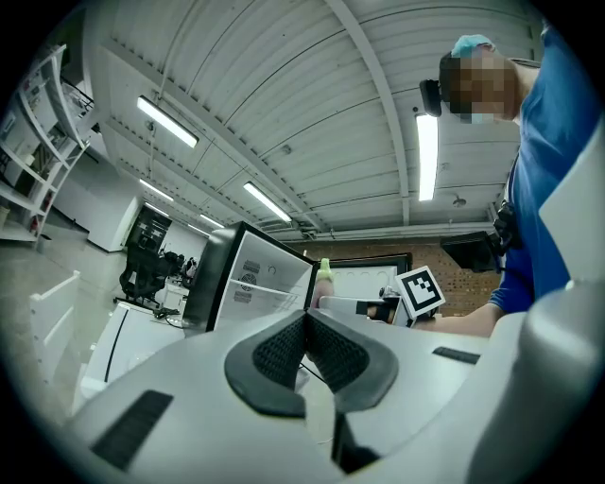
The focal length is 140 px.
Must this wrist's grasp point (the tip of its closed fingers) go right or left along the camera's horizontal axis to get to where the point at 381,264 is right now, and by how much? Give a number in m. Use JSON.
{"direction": "right", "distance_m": 0.231}

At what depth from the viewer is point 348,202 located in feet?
8.70

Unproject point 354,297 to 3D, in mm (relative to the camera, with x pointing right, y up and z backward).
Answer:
(170, -191, -448)

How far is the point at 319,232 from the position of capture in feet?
12.01

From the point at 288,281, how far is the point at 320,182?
81.99 inches

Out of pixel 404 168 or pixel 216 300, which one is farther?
pixel 404 168

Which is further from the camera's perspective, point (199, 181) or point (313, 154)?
point (199, 181)

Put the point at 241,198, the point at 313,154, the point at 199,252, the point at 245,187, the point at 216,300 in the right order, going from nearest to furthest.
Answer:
the point at 216,300 → the point at 313,154 → the point at 245,187 → the point at 241,198 → the point at 199,252

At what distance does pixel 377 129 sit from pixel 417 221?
2146mm

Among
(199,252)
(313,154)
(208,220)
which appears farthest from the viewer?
(199,252)

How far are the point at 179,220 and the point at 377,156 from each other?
616.8cm

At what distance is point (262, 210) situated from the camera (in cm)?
373.5

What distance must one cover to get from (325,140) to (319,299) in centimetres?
199.2

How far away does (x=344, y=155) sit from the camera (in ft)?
5.79

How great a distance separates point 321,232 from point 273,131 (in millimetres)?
2508

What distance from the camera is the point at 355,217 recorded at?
310.2cm

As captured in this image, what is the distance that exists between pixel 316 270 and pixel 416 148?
1970 millimetres

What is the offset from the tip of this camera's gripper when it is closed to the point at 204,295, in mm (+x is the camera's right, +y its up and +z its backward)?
(-327, -123, -278)

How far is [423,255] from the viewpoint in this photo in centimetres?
232.3

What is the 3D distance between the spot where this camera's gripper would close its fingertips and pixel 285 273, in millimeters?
663

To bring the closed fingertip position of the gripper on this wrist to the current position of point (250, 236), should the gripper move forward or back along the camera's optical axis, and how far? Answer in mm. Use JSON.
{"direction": "forward", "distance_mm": 341}

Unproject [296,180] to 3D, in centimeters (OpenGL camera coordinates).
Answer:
(-14.2, 108.1, -243.6)

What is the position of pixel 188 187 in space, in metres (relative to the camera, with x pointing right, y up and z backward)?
(-3.218, 1.475, -3.210)

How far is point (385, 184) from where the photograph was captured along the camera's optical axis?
2.02 metres

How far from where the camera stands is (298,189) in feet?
8.78

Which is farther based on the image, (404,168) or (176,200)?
(176,200)

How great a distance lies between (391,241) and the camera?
109.77 inches
